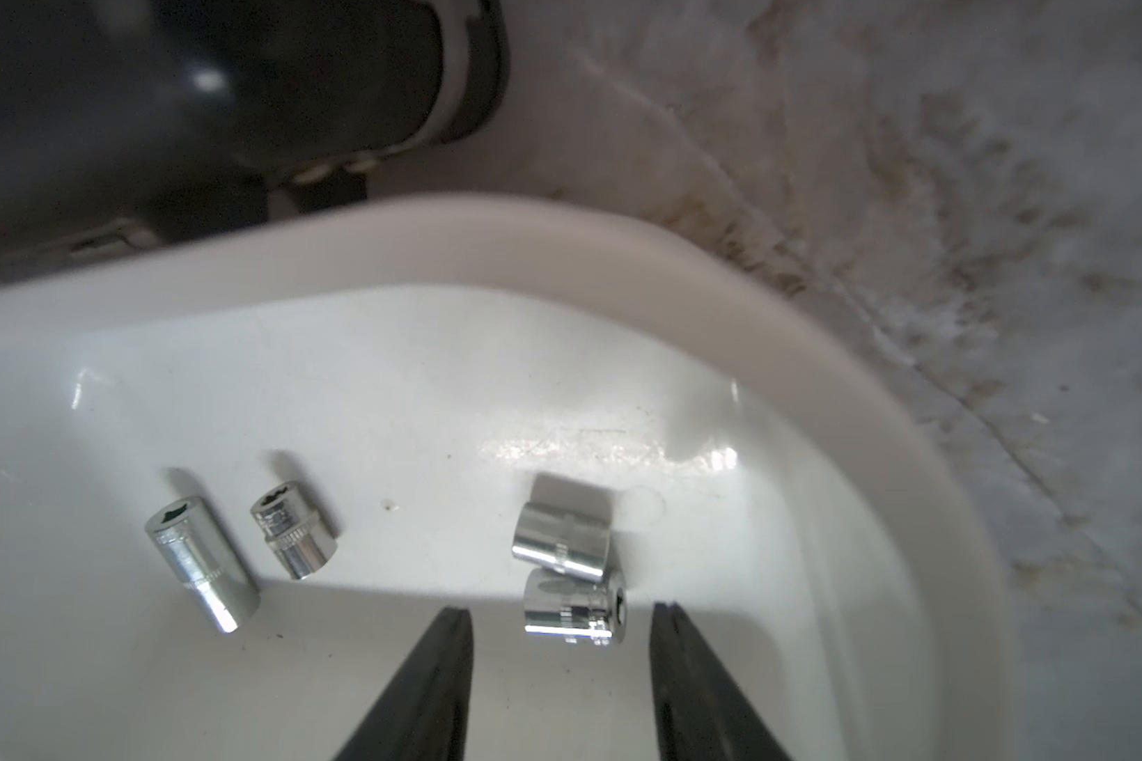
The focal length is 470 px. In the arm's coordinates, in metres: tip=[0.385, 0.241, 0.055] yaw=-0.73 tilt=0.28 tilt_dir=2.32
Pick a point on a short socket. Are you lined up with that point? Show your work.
Short socket: at (301, 542)
Where the gripper would land: (602, 511)
Gap right in the image: about -0.091 m
Gap up in the image: about -0.024 m
Image right, in the arm's axes = (cos(yaw), sin(yaw)) = (cos(-0.73), sin(-0.73)) = (0.745, -0.667)
Image up, in the arm's axes = (-sin(yaw), cos(yaw)) = (0.667, 0.745)
Move = gap right * image right + gap up * image up = -0.091 * (0.745, -0.667) + (-0.024) * (0.667, 0.745) = (-0.084, 0.043) m
Goal = tip + move = (0.385, 0.241) + (-0.084, 0.043) = (0.301, 0.284) m
Distance to move = sqrt((-0.084)^2 + 0.043^2) = 0.094 m
Lined up (within 0.02 m)? 0.094 >= 0.02, so no
